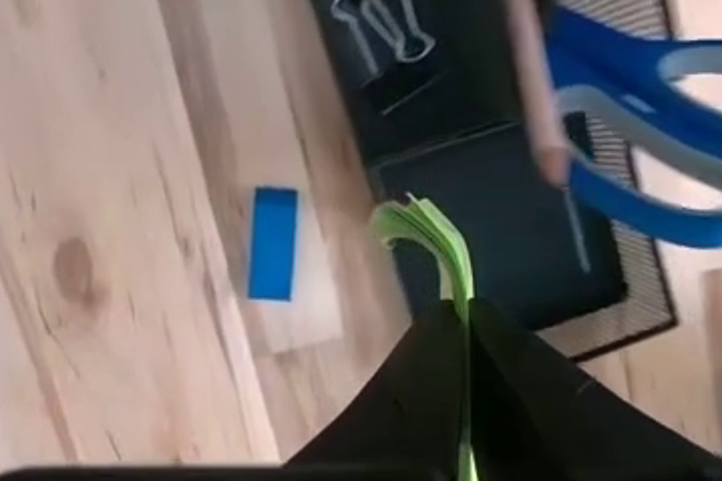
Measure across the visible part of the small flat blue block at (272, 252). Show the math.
Actual size ≈ 5.0 cm
Edge pixels: (270, 298), (275, 187)
Apparent size = √((275 − 270)² + (298 − 187)²) = 111 px
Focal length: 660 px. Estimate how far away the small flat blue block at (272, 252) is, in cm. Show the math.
Distance from the camera = focal length × actual size ÷ apparent size = 660 × 5.0 ÷ 111 = 29.7 cm
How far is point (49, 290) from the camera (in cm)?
28.4
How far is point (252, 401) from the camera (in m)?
0.306
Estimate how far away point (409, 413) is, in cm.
6.7
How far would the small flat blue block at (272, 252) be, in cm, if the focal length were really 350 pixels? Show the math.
Distance from the camera = focal length × actual size ÷ apparent size = 350 × 5.0 ÷ 111 = 15.8 cm
